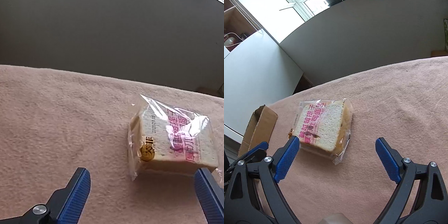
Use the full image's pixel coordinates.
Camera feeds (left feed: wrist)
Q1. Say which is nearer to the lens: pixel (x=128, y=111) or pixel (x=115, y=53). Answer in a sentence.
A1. When pixel (x=128, y=111) and pixel (x=115, y=53) are compared by distance to the camera, the closer is pixel (x=128, y=111).

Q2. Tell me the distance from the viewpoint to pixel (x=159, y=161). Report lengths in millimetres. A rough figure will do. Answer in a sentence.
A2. The distance between the lens and pixel (x=159, y=161) is 184 mm.

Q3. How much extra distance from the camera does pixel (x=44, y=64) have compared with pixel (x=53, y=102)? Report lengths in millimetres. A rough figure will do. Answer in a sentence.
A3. The range offset of pixel (x=44, y=64) beyond pixel (x=53, y=102) is 493 mm.

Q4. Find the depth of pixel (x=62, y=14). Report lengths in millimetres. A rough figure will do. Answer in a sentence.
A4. Relative to the camera, pixel (x=62, y=14) sits at a depth of 608 mm.

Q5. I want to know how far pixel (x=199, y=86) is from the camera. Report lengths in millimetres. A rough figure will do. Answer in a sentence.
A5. Looking through the camera, pixel (x=199, y=86) is about 931 mm away.

